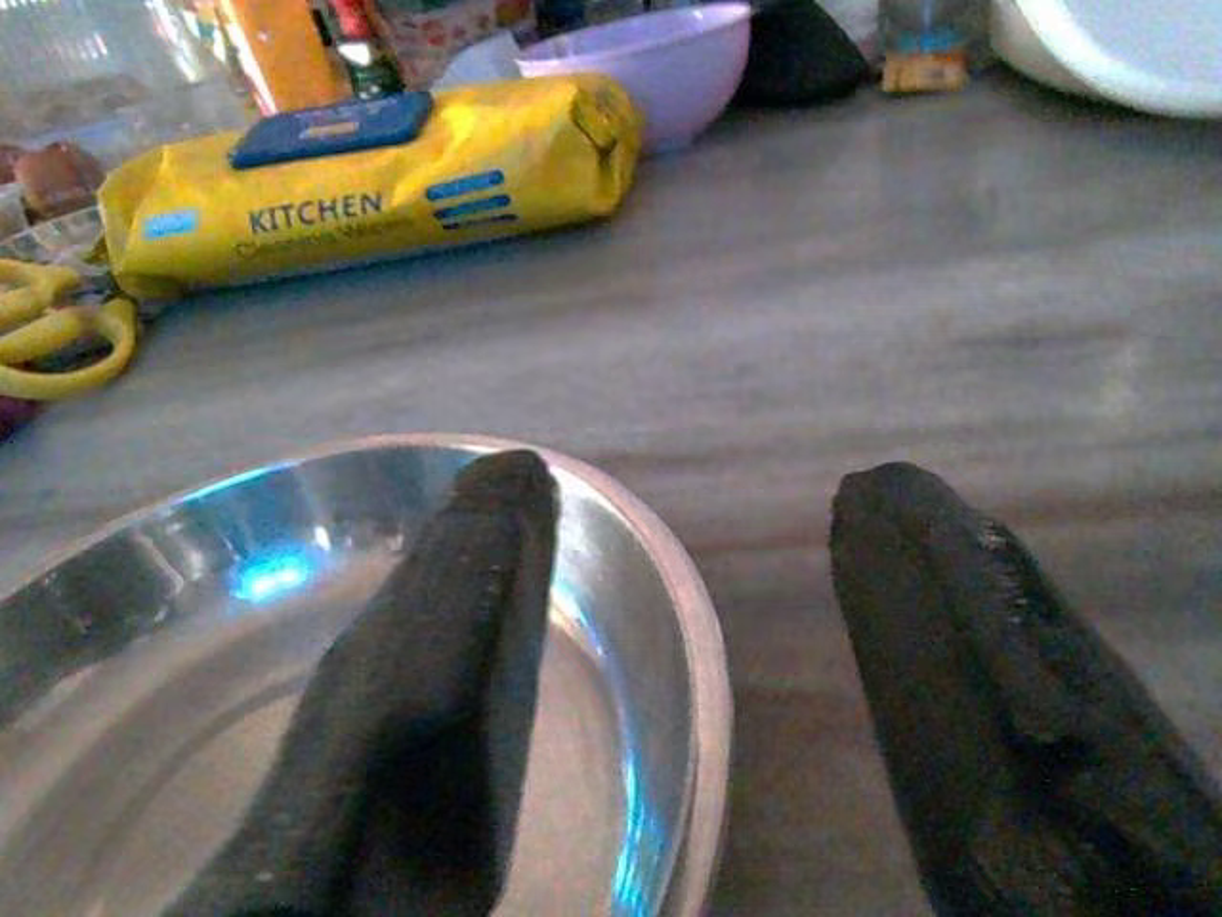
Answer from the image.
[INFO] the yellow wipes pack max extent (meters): 0.246
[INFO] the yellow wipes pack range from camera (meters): 0.327
